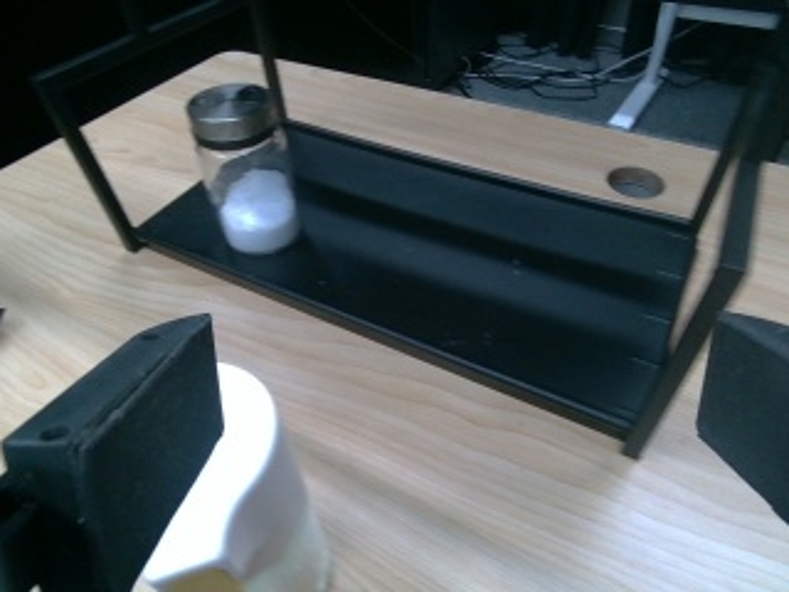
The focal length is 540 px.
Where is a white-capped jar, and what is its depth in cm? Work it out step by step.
Pixel: (242, 141)
Edges: (227, 84), (264, 252)
Size in pixels = √((264 - 227)² + (252 - 84)²) = 172 px
Actual size ≈ 11.5 cm
Depth = focal length × actual size / size in pixels = 540 × 11.5 / 172 = 36.1 cm
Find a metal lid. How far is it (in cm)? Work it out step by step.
Pixel: (230, 109)
Edges: (188, 115), (274, 115)
Size in pixels = 274 - 188 = 86 px
Actual size ≈ 5.2 cm
Depth = focal length × actual size / size in pixels = 540 × 5.2 / 86 = 32.7 cm
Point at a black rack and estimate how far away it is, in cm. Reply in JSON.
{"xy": [516, 277], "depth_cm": 37.1}
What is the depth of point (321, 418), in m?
0.31
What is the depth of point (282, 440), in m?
0.17
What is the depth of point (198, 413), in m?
0.08
